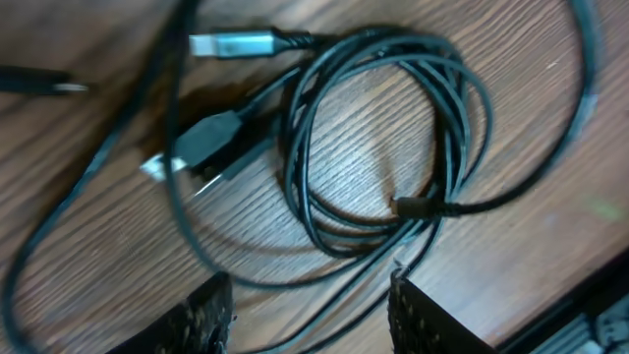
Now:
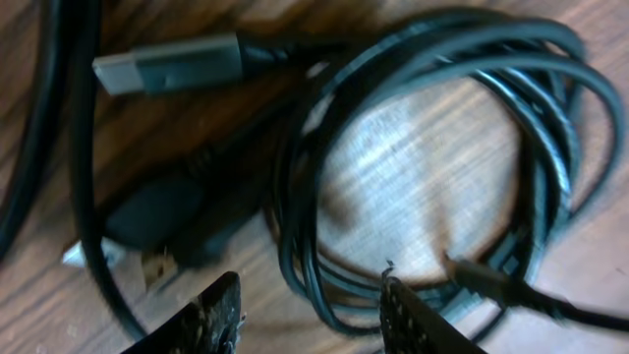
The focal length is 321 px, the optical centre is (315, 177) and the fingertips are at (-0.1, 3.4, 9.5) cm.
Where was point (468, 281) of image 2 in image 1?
[405, 211]
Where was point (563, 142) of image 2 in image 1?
[458, 114]
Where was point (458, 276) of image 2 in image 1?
[399, 211]
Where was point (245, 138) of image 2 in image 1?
[267, 94]
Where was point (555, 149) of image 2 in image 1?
[454, 119]
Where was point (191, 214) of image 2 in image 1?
[231, 139]
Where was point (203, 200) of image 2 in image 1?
[239, 130]
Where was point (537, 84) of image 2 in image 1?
[438, 72]
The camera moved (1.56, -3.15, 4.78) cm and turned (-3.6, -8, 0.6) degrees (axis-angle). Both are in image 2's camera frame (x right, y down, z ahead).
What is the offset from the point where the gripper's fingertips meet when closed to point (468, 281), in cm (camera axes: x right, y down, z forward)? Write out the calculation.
Match in image 1: (405, 211)
Lens distortion: small
Without the rotation = (405, 211) rotated by (3.6, 8, -0.6) degrees = (455, 191)
Parallax in y = 191 − 281 = -90 px
Pixels from centre = 191 − 177 = 14 px
Depth = (focal length × move down − pixels from centre × move ahead) / parallax = (321 × (-3.15) − 14 × 4.78) / (-90) = (-1011.15 − 66.92) / (-90) = -1078.07 / (-90) = 12.0 cm
Right of the camera = (x − centre x) × depth / focal length = (468 − 315) × 12.0 / 321 = 5.7 cm
Down from the camera = (y − centre y) × depth / focal length = (281 − 177) × 12.0 / 321 = 3.9 cm
From the fingertips = (right, down, depth) − fingertips = (5.7, 3.9, 12.0) − (-0.1, 3.4, 9.5) = (5.8, 0.5, 2.5) cm
Would closing now pinch that exact spot? no
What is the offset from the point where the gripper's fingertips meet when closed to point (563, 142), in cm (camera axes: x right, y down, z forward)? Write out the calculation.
Match in image 1: (458, 114)
Lens distortion: small
Without the rotation = (458, 114) rotated by (3.6, 8, -0.6) degrees = (518, 85)
Parallax in y = 85 − 142 = -57 px
Pixels from centre = 85 − 177 = -92 px
Depth = (focal length × move down − pixels from centre × move ahead) / parallax = (321 × (-3.15) − (-92) × 4.78) / (-57) = (-1011.15 − (-439.76)) / (-57) = -571.39 / (-57) = 10.0 cm
Right of the camera ≈ 7.9 cm
Down from the camera ≈ -1.1 cm
From the fingertips = (right, down, depth) − fingertips = (7.9, -1.1, 10.0) − (-0.1, 3.4, 9.5) = (8.0, -4.5, 0.5) cm
Would closing now pinch that exact spot? no
